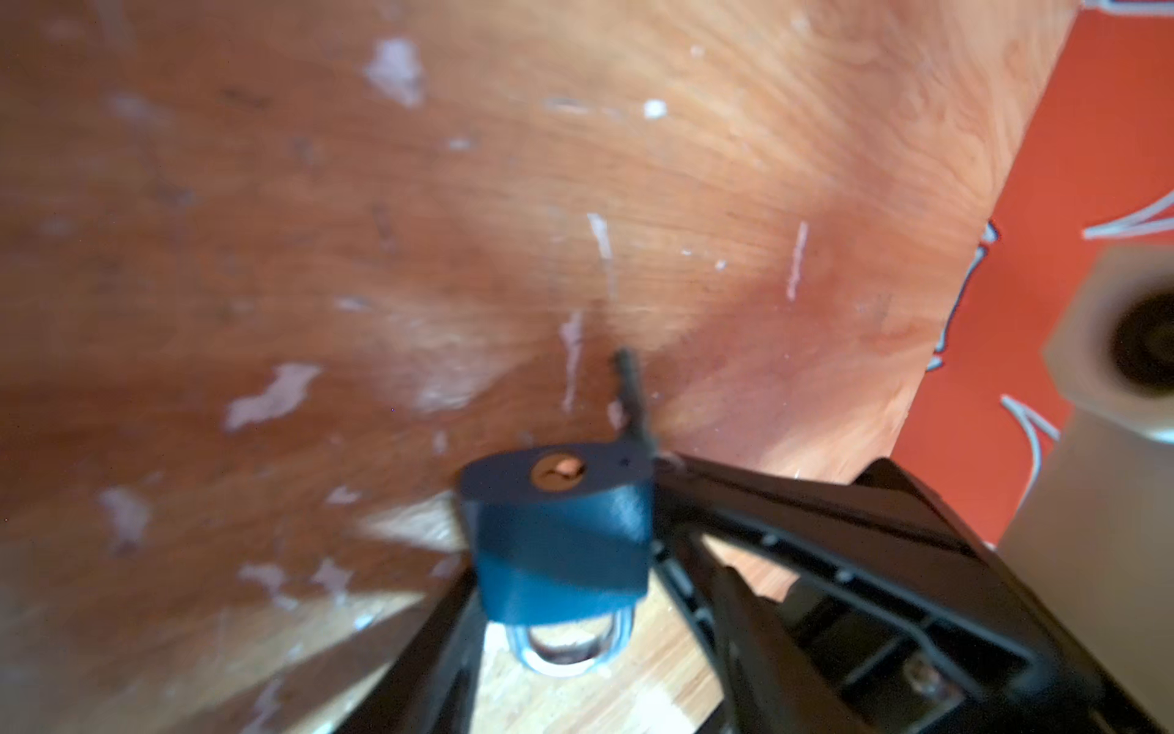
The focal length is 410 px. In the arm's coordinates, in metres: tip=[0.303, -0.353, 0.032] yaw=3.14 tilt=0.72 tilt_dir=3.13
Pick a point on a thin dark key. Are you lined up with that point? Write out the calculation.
Thin dark key: pixel (631, 396)
Spot straight below the gripper: (593, 591)
Offset right in the image ≈ 0.030 m
Offset up in the image ≈ 0.027 m
Image right, in the arm's axes = (cos(yaw), sin(yaw)) = (cos(3.14), sin(3.14)) = (-1.000, 0.002)
Image up, in the arm's axes = (-sin(yaw), cos(yaw)) = (-0.002, -1.000)
Move = offset right × image right + offset up × image up = 0.030 × (-1.000, 0.002) + 0.027 × (-0.002, -1.000) = (-0.030, -0.027) m
Goal = tip + move = (0.303, -0.353) + (-0.030, -0.027) = (0.273, -0.380) m
Distance to move = √((-0.030)² + (-0.027)²) = 0.040 m
Lined up (within 0.02 m)? 0.040 ≥ 0.02, so no
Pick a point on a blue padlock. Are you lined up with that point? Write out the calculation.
Blue padlock: pixel (558, 546)
Spot straight below the gripper: (593, 591)
Offset right in the image ≈ -0.009 m
Offset up in the image ≈ 0.020 m
Image right, in the arm's axes = (cos(yaw), sin(yaw)) = (cos(3.14), sin(3.14)) = (-1.000, 0.002)
Image up, in the arm's axes = (-sin(yaw), cos(yaw)) = (-0.002, -1.000)
Move = offset right × image right + offset up × image up = -0.009 × (-1.000, 0.002) + 0.020 × (-0.002, -1.000) = (0.009, -0.020) m
Goal = tip + move = (0.303, -0.353) + (0.009, -0.020) = (0.312, -0.373) m
Distance to move = √(0.009² + (-0.020)²) = 0.022 m
Lined up (within 0.02 m)? 0.022 ≥ 0.02, so no
